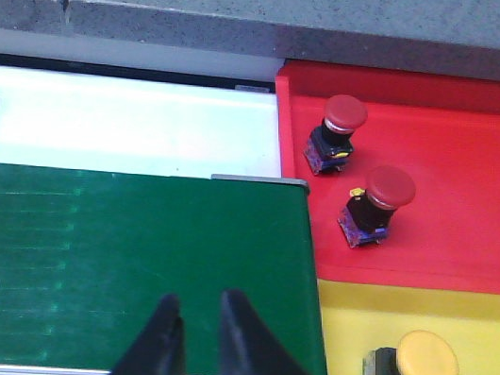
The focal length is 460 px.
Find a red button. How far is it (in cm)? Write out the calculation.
Position in the image: (391, 187)
Opposite edges: (366, 187), (415, 187)
Apparent size = 415 - 366 = 49 px
True size ≈ 3.7 cm
Distance from the camera = focal length * true size / apparent size = 460 * 3.7 / 49 = 34.7 cm
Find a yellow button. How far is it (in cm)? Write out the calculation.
Position in the image: (426, 362)
Opposite edges: (396, 361), (457, 361)
Apparent size = 457 - 396 = 61 px
True size ≈ 3.8 cm
Distance from the camera = focal length * true size / apparent size = 460 * 3.8 / 61 = 28.7 cm
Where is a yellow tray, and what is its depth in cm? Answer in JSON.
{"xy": [368, 317], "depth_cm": 38.4}
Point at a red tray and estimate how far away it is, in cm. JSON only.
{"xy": [435, 127], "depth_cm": 51.1}
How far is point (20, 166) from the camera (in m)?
0.353
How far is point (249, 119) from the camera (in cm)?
49.8
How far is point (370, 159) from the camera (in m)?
0.480
